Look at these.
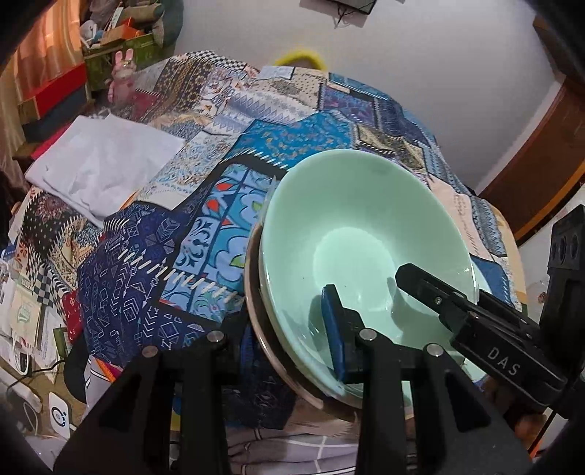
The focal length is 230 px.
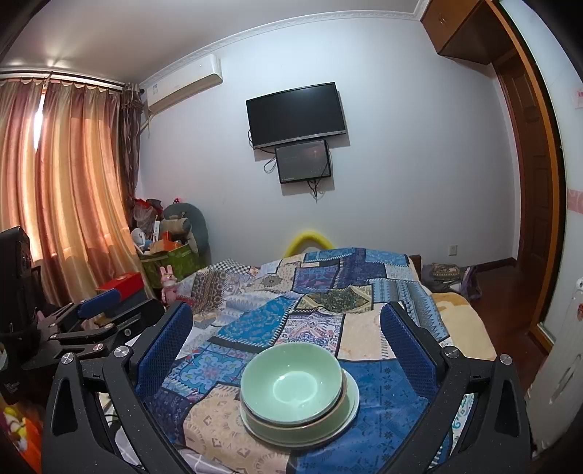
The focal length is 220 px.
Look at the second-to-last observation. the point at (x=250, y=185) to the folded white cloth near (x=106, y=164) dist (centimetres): 39.8
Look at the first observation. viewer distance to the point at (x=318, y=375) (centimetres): 6.9
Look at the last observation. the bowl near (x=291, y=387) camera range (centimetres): 29.7
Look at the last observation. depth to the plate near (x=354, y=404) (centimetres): 25.8
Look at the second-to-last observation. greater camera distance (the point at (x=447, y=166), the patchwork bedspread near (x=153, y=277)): point at (x=447, y=166)
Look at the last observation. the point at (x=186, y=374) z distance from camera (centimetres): 40.2
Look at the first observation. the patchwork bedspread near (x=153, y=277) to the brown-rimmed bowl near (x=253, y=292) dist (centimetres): 13.3
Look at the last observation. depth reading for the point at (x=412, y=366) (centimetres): 7.9
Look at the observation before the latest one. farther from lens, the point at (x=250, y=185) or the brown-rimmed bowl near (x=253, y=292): point at (x=250, y=185)
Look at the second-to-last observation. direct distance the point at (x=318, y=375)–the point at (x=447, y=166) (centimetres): 75.3
